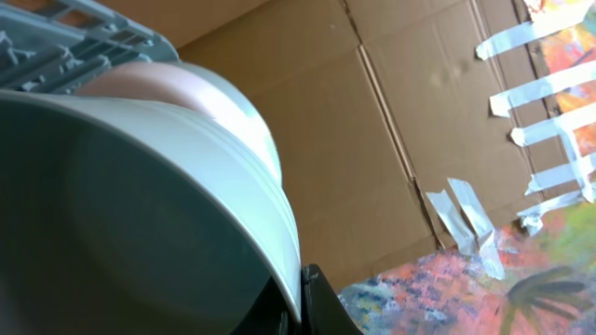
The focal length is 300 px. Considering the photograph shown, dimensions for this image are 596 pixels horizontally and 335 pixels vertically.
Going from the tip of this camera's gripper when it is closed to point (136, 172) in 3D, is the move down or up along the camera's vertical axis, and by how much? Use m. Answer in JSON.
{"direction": "up", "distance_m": 0.032}

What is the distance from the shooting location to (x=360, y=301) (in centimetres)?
87.5

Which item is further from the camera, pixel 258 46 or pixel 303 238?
pixel 303 238

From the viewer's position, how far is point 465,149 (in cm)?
78.9

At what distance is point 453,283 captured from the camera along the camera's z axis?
0.858 metres

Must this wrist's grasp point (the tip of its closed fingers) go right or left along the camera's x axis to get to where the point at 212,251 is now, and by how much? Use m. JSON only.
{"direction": "left", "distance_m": 0.035}

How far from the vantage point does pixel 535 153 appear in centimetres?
78.9

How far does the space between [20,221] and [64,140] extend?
0.113 feet

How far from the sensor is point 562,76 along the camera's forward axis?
2.500 ft

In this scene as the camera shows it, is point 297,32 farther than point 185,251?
Yes

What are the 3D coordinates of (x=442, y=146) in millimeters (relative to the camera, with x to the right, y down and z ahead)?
(376, -58, 788)

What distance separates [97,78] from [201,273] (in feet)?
0.438

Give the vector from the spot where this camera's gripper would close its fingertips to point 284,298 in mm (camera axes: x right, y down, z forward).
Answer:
(-2, -4, -27)

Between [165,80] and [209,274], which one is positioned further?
[165,80]

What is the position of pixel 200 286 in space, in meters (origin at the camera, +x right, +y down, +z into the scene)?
(-0.043, 0.052, 0.132)

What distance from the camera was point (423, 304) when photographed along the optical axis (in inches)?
34.33

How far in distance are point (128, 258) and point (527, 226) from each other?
3.256 ft

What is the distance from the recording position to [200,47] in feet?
2.516

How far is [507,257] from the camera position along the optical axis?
0.840 meters

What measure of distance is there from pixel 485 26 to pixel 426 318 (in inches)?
31.98

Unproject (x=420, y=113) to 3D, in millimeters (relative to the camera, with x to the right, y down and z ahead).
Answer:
(313, -143, 777)

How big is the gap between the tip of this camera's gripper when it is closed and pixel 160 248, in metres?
0.068

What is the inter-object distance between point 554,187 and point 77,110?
104.2cm

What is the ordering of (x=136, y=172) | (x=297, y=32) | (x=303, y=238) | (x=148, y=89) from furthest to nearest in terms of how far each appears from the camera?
(x=303, y=238) → (x=297, y=32) → (x=148, y=89) → (x=136, y=172)

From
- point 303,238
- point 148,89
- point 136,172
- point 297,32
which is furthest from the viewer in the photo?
point 303,238

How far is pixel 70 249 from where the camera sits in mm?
122

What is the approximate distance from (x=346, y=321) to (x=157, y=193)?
9.3cm
